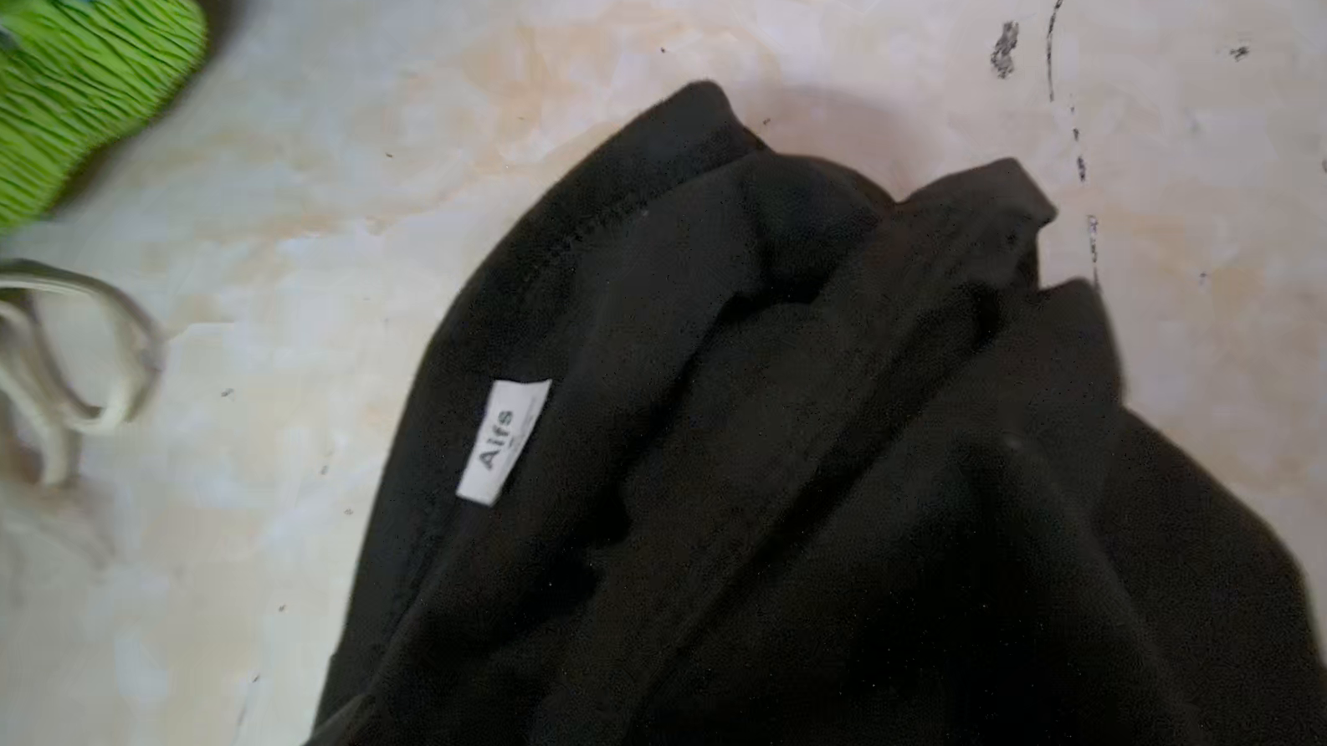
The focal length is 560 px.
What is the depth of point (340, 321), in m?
0.191
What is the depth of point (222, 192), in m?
0.199
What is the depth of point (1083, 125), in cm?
18.9
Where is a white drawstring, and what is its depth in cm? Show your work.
Pixel: (22, 377)
Endpoints: (27, 273), (46, 525)
Span in the image = √((46 − 27)² + (525 − 273)²) = 253 px
True span ≈ 8.0 cm
Distance = focal length × true span / span in the image = 560 × 8.0 / 253 = 17.7 cm
